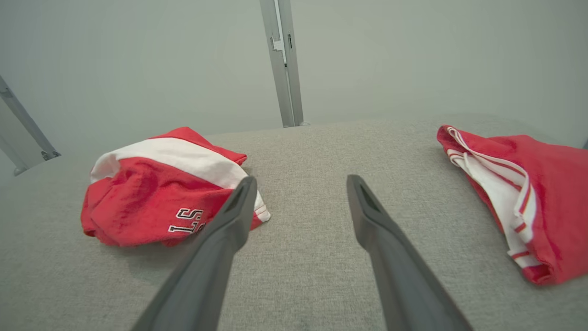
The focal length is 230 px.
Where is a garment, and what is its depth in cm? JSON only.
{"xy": [164, 180], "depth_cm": 19.1}
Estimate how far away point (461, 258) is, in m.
0.184
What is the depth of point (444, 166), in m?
0.277
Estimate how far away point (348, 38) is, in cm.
56.8
